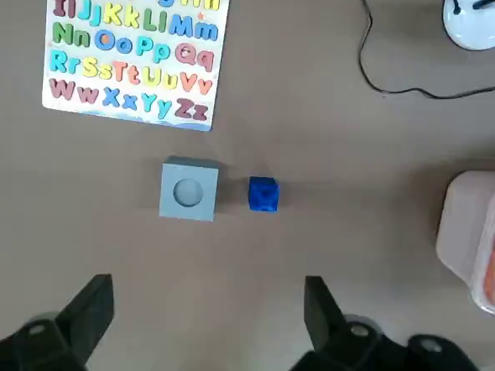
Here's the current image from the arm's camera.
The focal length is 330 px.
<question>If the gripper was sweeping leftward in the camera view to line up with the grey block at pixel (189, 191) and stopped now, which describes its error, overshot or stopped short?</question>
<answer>Stopped short.</answer>
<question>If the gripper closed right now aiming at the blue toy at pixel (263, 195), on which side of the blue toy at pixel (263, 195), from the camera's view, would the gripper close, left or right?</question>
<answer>Left.</answer>
